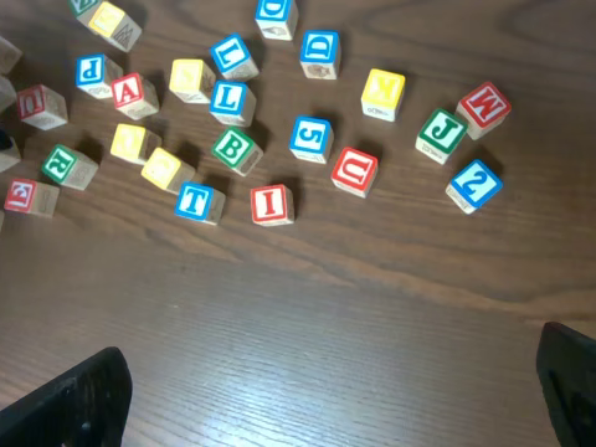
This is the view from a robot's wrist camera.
I'm aiming for the yellow block located at (385,86): left or right from here?
A) right
B) left
Answer: A
left or right to line up w/ the red-faced cube located at (354,173)?
A) right
B) left
Answer: A
Self-check: in my camera frame, up or down to aim at the yellow block located at (385,86)?
A) up
B) down
Answer: A
Camera-to-red-faced cube located at (354,173) range?
A) 330mm
B) 621mm
C) 93mm
D) 175mm
Answer: A
What is the forward (approach-axis) distance from the jaw tips to the yellow block located at (385,86)?
A) 138mm
B) 572mm
C) 281mm
D) 1166mm
Answer: C
